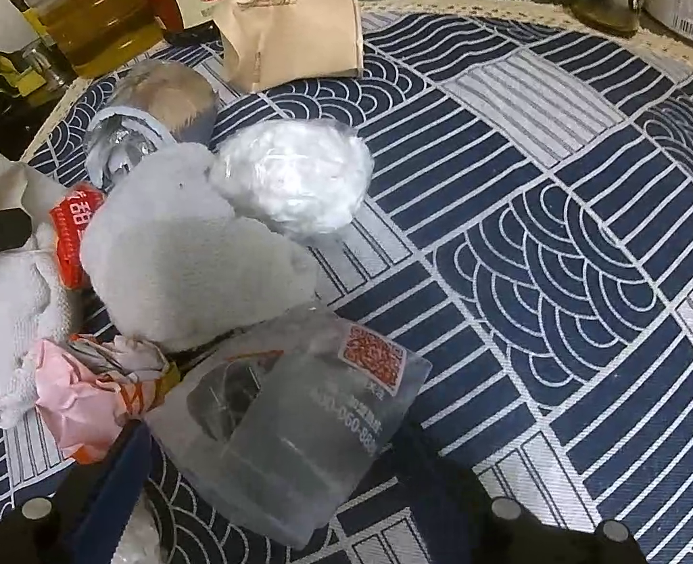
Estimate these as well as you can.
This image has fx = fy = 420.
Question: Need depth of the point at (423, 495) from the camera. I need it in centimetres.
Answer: Roughly 8.4 centimetres from the viewpoint.

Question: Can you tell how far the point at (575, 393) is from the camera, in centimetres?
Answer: It's roughly 12.1 centimetres from the lens.

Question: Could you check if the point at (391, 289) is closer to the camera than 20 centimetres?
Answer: Yes

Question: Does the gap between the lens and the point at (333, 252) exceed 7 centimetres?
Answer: Yes

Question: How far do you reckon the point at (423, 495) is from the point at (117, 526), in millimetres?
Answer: It's about 69 millimetres.

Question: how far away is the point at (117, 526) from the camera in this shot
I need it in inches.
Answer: I'd estimate 2.7 inches.

